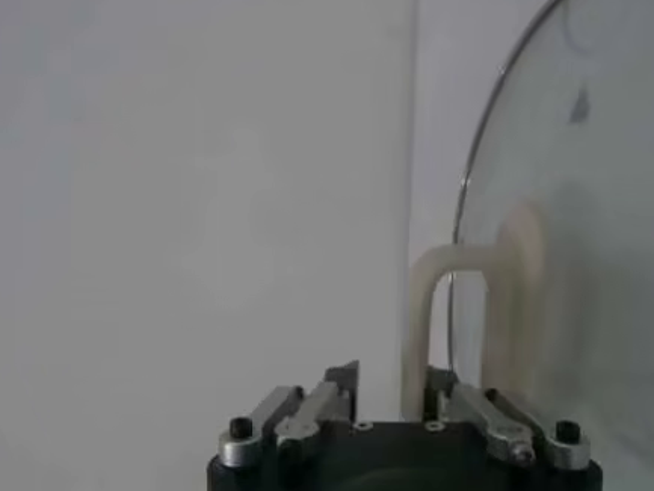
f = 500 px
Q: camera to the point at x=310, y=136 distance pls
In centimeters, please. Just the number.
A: 45.4
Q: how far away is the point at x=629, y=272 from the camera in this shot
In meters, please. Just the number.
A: 0.153
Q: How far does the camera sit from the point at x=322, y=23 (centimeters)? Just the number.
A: 43.8
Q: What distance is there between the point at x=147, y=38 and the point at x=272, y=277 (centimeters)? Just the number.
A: 23.1
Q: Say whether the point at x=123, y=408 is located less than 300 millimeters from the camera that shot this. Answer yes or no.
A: No.
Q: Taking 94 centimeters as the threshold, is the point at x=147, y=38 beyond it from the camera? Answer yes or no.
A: No.
